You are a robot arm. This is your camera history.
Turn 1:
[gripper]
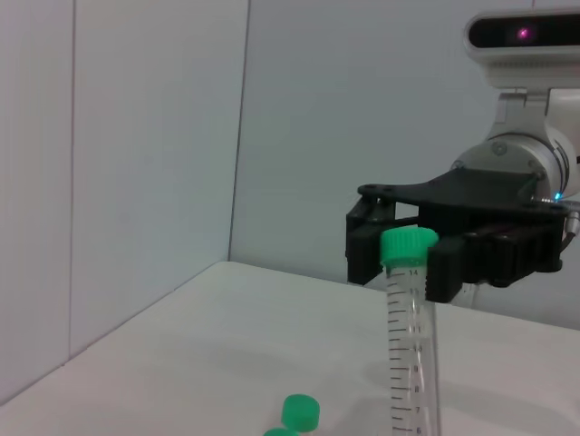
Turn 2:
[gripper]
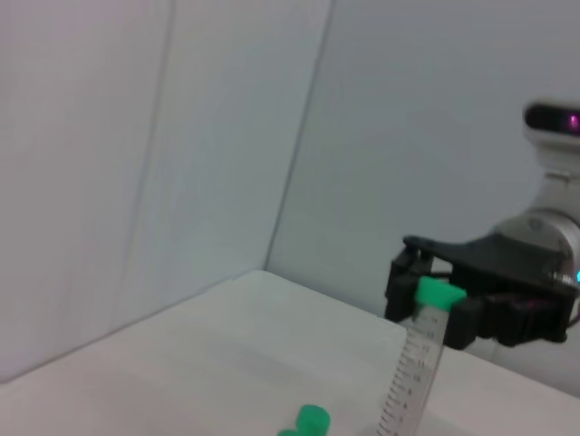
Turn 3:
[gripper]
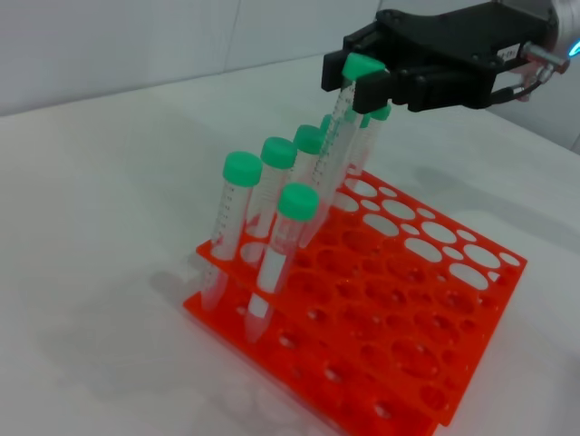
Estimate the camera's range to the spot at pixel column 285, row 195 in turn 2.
92.6 cm

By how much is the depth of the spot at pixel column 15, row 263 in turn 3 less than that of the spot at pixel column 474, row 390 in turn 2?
37.2 cm

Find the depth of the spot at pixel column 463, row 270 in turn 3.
46.6 cm

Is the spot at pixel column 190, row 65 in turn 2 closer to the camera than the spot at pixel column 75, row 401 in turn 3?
no

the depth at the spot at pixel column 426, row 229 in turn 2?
85.0 cm

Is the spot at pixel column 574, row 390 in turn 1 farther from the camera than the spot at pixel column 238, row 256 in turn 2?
no

